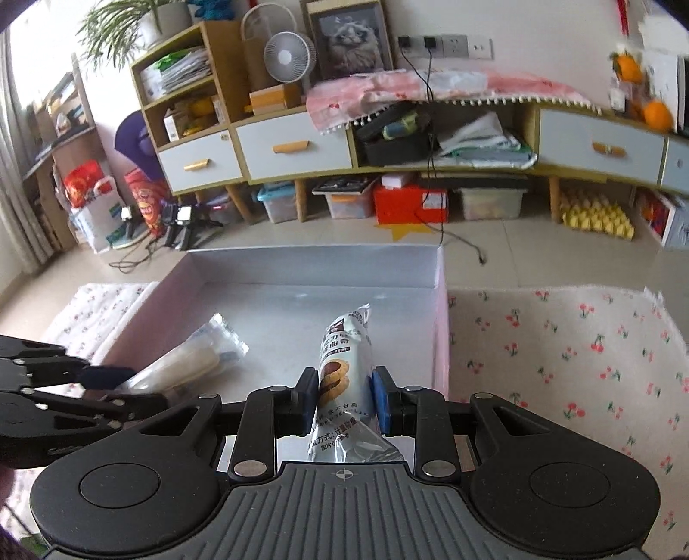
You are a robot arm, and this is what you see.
(1) Compute the real length of the red box. (in millimeters)
Solution: ~227 millimetres
(2) What's the distance to the small white desk fan from the camera position, in millimeters?
Solution: ~808 millimetres
(3) Where along the depth axis is the red box, counting from the camera, in millimeters?
Solution: ~942 millimetres
